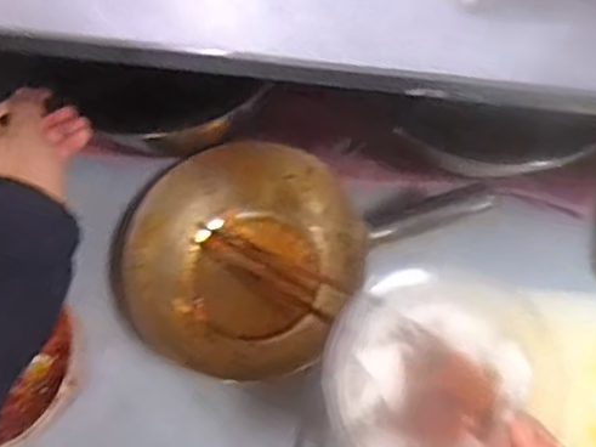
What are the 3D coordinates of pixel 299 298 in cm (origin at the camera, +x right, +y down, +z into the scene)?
(0.1, 7.1, 67.2)

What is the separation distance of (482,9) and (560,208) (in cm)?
34.0

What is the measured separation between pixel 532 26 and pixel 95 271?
0.474 meters

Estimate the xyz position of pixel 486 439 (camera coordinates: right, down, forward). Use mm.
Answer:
(113, 130, 424)

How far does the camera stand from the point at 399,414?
0.436m

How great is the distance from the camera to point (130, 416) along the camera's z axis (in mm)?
667

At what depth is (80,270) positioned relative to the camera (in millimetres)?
692

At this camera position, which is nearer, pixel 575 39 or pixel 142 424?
pixel 575 39

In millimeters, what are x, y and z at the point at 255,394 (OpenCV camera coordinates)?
(-40, 161, 670)

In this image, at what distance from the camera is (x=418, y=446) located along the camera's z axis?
1.409ft

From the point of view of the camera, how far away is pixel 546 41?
0.420 m

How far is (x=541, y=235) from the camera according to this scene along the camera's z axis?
2.265 feet

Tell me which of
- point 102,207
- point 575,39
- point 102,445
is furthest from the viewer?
point 102,207

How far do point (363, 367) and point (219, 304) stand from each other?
0.840 feet

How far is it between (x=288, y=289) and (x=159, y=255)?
12.8 cm

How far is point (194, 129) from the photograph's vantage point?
2.111 ft

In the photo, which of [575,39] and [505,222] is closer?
[575,39]

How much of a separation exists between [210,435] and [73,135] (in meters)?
0.303

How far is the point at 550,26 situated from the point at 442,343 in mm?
203

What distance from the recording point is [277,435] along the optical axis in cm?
65.6

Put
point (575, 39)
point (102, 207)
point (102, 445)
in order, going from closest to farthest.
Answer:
point (575, 39) → point (102, 445) → point (102, 207)

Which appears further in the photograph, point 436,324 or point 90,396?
point 90,396

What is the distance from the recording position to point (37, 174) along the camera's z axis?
509mm
